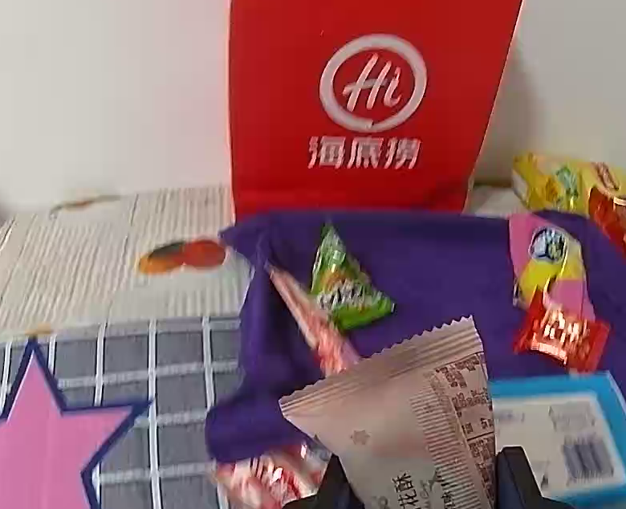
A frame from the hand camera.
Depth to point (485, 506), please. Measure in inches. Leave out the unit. 3.6
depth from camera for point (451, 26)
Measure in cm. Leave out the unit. 35.0
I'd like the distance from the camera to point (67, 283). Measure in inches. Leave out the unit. 16.4
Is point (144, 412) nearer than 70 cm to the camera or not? yes
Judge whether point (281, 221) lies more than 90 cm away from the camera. no
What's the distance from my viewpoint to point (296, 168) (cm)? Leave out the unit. 42.7
